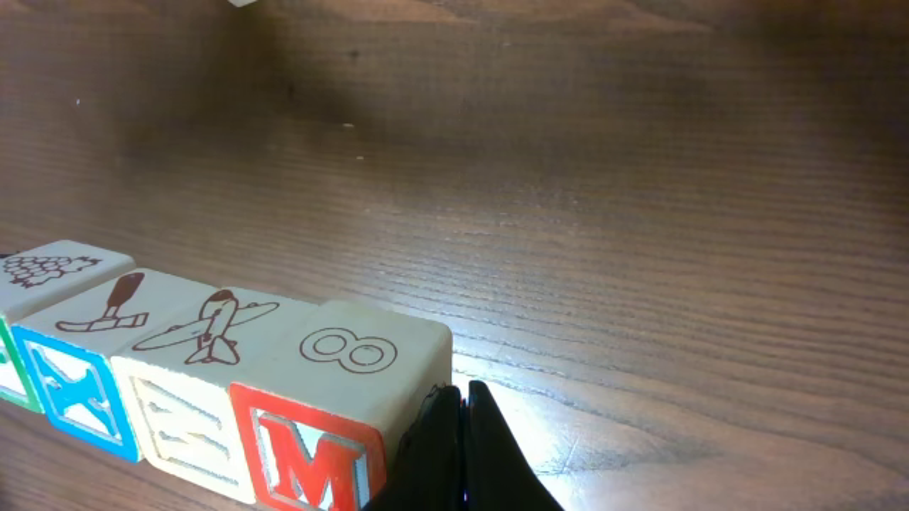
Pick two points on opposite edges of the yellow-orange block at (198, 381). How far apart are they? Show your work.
Actual size ≈ 4.2 cm
Edges: (170, 473), (227, 289)
Apparent size = √((227 - 170)² + (473 - 289)²) = 193 px
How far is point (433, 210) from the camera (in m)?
0.22
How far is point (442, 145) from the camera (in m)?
0.22
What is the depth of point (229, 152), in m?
0.24
